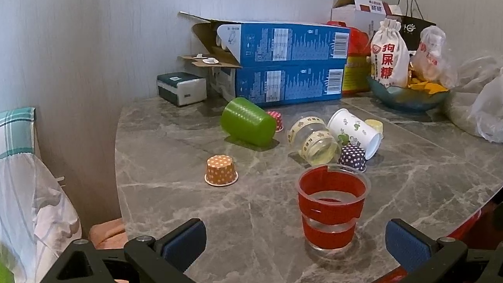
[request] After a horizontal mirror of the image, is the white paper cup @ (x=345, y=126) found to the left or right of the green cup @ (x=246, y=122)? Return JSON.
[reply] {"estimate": "left"}
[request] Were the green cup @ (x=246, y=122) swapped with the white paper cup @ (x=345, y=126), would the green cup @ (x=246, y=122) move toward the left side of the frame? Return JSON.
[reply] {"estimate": "no"}
